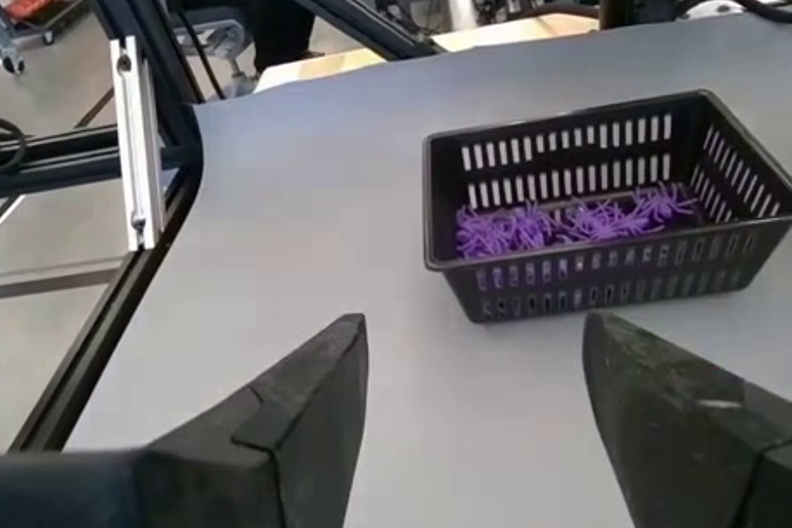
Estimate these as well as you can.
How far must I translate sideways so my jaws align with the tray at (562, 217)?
6.7 centimeters right
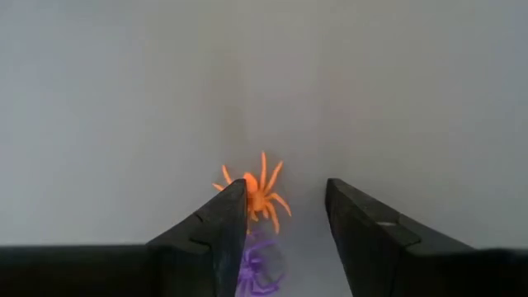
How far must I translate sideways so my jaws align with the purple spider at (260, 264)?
1.2 centimeters left
